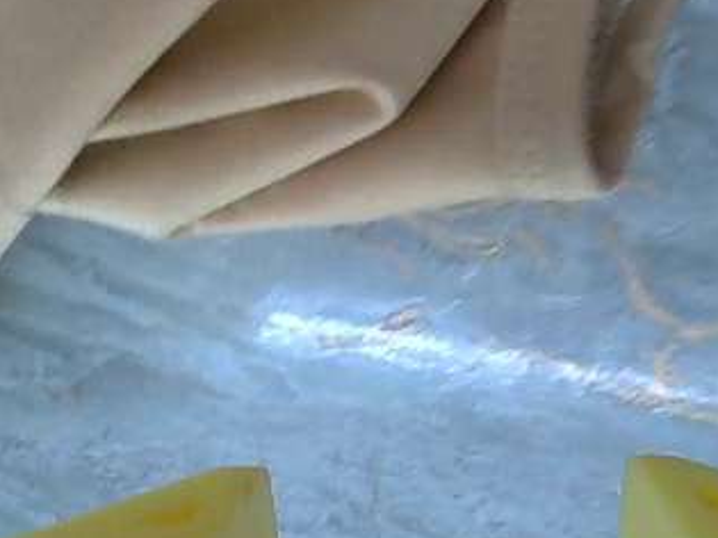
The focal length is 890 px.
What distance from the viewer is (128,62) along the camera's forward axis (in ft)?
0.442

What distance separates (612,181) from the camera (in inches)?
5.28

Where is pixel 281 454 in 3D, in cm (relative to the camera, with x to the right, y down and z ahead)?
(-1.5, 3.7, 18.9)

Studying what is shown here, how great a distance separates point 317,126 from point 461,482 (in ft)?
0.248

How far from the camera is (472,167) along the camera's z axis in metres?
0.134

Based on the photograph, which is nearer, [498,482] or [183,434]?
[498,482]

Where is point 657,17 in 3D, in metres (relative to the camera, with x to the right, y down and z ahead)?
(0.045, -0.038, 0.127)

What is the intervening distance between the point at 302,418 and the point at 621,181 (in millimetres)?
81

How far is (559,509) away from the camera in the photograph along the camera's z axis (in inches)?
6.51

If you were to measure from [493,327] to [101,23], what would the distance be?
8.2 cm

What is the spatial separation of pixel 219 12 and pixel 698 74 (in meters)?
0.074

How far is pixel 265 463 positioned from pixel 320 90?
0.090 metres

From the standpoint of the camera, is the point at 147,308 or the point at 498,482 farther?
the point at 147,308

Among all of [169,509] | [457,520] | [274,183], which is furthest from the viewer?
[457,520]

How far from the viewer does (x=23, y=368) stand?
8.35 inches

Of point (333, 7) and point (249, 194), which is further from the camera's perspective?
point (249, 194)

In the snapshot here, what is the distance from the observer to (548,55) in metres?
0.125

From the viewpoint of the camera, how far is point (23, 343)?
0.687 ft

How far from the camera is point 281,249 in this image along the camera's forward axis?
0.172 meters

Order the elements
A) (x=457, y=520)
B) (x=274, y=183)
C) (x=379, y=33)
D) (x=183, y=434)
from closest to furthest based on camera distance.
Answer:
(x=379, y=33) < (x=274, y=183) < (x=457, y=520) < (x=183, y=434)

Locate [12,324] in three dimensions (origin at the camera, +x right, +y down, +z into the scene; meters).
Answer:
(-0.077, 0.012, 0.209)

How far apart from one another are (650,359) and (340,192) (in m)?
0.059

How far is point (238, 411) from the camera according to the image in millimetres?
190
